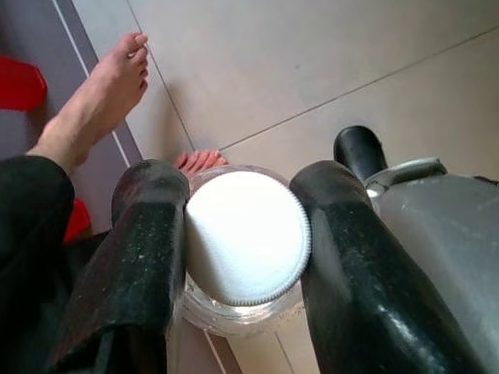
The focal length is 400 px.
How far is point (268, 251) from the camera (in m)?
0.079
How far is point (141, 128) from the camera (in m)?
0.656
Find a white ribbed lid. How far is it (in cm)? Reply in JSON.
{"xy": [246, 224], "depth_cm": 8.2}
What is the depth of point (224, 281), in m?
0.079
